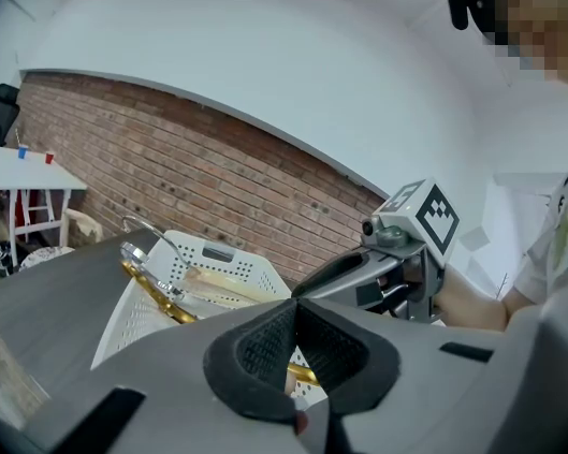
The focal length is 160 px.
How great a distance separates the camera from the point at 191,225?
795 mm

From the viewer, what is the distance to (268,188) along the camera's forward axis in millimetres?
819

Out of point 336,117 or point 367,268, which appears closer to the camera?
point 367,268

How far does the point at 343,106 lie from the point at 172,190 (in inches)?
38.17

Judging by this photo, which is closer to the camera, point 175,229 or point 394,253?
point 394,253

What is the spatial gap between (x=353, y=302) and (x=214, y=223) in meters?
0.806

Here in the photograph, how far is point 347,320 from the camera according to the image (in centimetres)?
7.5

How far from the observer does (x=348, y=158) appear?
710mm

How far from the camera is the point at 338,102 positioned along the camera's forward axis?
64.8cm

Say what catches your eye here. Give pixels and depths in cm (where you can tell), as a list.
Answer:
- basket (204, 262): 37.5 cm
- gold hanger (160, 296)

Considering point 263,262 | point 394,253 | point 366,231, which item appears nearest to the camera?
point 394,253

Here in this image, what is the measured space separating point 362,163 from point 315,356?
83.9cm

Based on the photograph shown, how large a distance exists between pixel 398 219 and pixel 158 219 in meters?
1.007

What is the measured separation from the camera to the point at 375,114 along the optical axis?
0.675m

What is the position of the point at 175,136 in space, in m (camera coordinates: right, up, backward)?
(-0.580, 0.467, -0.704)

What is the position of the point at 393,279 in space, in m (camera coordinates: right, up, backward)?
(0.107, -0.053, -0.137)

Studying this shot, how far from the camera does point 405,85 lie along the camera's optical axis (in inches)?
25.45

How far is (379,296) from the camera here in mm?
126
